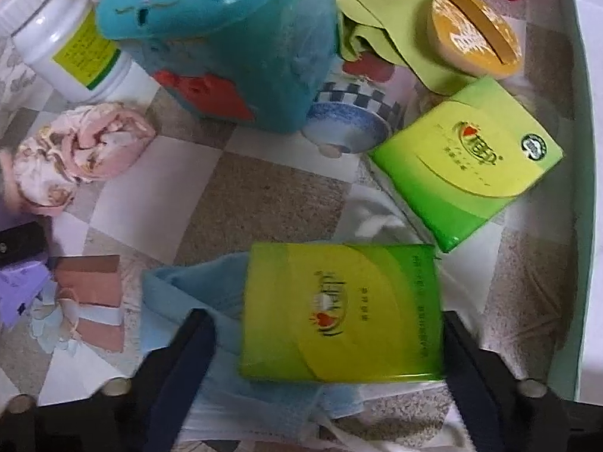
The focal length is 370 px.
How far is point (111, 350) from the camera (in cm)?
15.3
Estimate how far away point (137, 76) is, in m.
0.208
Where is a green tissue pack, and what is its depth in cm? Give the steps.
Position in the image: (328, 313)
Opposite edges: (243, 312), (441, 314)
Size in pixels = sqrt((441 - 243)**2 + (314 - 312)**2) = 198 px
Real size ~ 6.2 cm
Distance from the camera = focal length * real size / size in pixels = 370 * 6.2 / 198 = 11.6 cm
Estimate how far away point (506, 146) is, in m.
0.120
